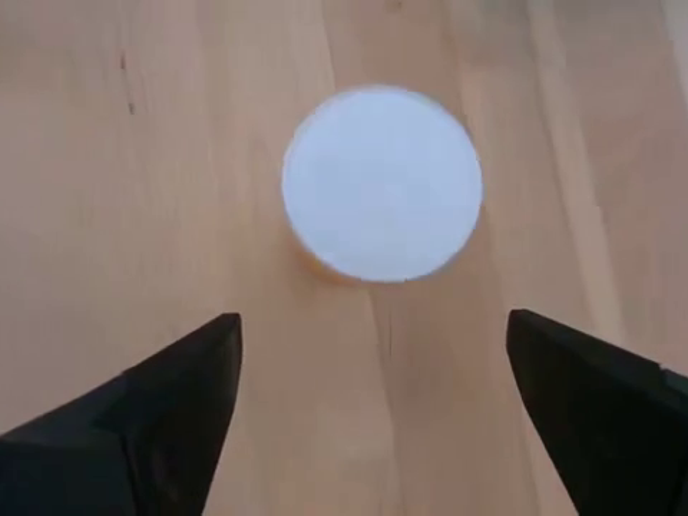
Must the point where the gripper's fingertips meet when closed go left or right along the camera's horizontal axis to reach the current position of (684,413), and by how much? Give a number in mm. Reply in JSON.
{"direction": "right", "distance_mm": 36}

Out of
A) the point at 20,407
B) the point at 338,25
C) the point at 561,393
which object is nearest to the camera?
the point at 561,393

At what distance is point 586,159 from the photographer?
18.2 cm

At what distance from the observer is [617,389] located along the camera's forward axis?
71 millimetres

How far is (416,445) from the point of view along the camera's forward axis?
16.1 centimetres

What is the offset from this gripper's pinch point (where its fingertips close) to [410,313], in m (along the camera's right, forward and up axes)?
(0.015, 0.057, -0.001)

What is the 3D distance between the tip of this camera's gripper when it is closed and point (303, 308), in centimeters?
5.8

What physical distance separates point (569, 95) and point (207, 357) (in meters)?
0.173

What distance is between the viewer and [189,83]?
166 millimetres

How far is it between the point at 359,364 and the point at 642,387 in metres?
0.103

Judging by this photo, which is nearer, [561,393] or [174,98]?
[561,393]

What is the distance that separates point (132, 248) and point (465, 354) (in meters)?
0.122

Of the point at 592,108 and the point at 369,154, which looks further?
the point at 592,108

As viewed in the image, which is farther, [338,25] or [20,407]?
[338,25]

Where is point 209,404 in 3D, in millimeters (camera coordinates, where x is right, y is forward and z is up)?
(-25, 86, -27)

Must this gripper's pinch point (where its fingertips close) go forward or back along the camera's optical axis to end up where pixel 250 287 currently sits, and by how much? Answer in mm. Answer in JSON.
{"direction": "forward", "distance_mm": 51}

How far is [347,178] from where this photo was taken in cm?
9.9

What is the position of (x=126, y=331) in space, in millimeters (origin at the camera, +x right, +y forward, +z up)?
(-73, 154, -25)

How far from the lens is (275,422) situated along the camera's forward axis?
0.156 metres

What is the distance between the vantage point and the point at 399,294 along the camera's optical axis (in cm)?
16.7

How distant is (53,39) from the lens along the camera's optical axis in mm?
162

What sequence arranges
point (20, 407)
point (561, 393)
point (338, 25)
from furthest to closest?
point (338, 25)
point (20, 407)
point (561, 393)

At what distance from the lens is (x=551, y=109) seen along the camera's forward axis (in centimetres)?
18.2

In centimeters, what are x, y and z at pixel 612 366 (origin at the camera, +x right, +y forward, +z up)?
(4.5, 7.7, -1.8)

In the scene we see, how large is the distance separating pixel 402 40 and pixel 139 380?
15.7 centimetres

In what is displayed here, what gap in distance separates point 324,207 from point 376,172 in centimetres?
1.3

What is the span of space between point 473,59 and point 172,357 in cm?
15.9
